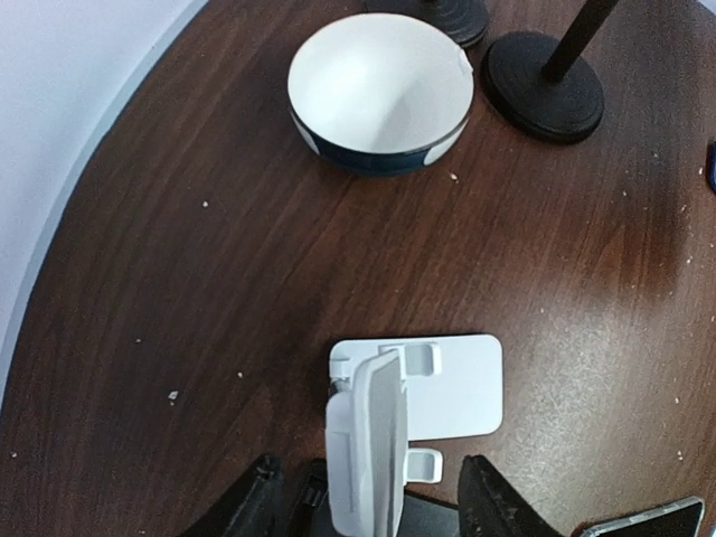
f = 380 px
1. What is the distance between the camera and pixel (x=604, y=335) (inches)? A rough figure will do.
9 in
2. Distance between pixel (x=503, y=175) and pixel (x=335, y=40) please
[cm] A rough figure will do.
15 cm
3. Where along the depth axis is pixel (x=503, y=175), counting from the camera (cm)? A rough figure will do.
26 cm
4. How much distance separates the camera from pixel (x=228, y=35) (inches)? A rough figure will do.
11 in
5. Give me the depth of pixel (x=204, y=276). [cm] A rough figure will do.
24 cm
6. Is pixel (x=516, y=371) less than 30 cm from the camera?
yep
